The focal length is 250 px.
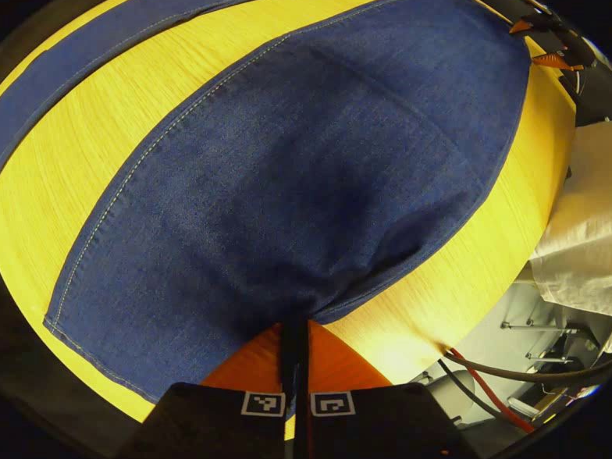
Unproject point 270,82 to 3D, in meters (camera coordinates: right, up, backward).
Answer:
(-0.021, 0.103, -0.129)

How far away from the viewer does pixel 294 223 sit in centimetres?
13.8

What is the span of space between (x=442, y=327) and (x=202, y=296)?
17.5 cm

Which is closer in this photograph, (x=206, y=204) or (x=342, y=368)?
(x=342, y=368)

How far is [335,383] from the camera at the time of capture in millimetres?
78

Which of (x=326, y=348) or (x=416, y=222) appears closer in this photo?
(x=326, y=348)

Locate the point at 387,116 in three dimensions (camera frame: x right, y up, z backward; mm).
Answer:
(52, 79, -135)

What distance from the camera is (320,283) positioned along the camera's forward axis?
14.2 centimetres

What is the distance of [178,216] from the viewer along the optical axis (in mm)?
130

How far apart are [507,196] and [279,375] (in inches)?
8.68

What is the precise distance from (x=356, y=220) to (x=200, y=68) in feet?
0.530

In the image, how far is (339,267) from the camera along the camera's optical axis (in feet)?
0.466

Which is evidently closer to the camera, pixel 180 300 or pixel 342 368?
pixel 342 368

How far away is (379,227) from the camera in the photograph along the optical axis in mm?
143

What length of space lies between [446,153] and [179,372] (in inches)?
9.96

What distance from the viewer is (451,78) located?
13.7 centimetres

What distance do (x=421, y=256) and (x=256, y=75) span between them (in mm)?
168

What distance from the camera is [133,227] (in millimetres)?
128

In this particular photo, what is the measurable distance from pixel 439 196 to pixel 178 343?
0.203 meters

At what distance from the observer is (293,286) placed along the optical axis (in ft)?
0.460

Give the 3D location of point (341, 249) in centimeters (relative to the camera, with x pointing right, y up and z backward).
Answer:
(2.0, -1.3, -14.1)
